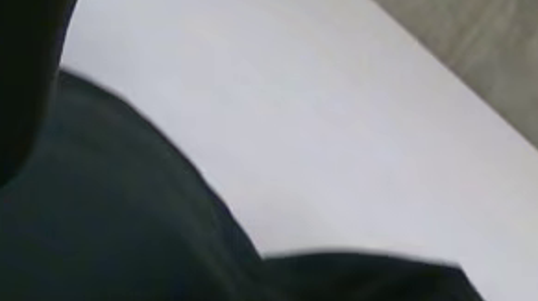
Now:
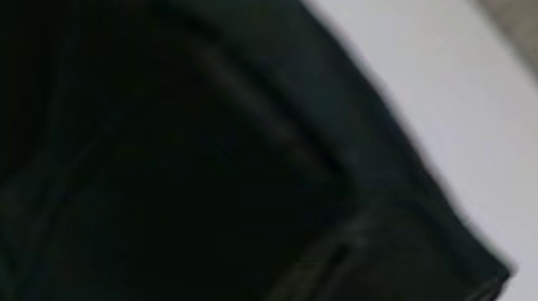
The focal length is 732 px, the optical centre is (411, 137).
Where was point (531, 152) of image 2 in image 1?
[528, 205]
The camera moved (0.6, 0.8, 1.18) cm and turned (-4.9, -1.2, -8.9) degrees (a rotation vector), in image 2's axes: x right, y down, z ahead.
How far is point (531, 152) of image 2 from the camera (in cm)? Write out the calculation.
In image 1: (528, 205)
Lens distortion: small
With the camera's turn undone = (528, 205) rotated by (4.9, 1.2, 8.9) degrees = (536, 161)
Shift in y = 161 - 152 = 9 px, too small to triangulate
Depth ≈ 57.0 cm
